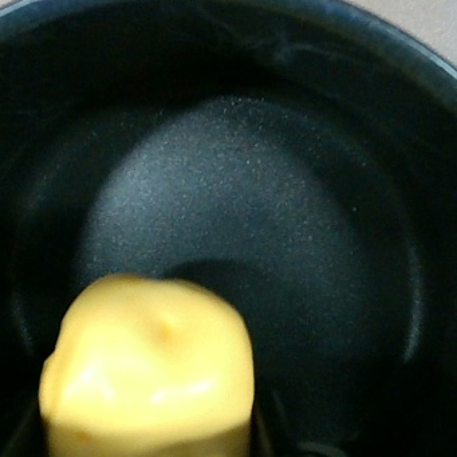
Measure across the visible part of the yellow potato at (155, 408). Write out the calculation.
True span: about 5.6 cm
Edge pixels: (39, 408), (252, 408)
Span in pixels = 252 - 39 = 213 px
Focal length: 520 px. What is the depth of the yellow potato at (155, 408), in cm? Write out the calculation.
Depth = focal length * true span / span in pixels = 520 * 5.6 / 213 = 13.7 cm
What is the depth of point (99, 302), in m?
0.140
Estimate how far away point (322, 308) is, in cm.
18.1
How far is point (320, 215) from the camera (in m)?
0.177
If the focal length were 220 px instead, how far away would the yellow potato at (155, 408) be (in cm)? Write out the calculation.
Depth = focal length * true span / span in pixels = 220 * 5.6 / 213 = 5.8 cm
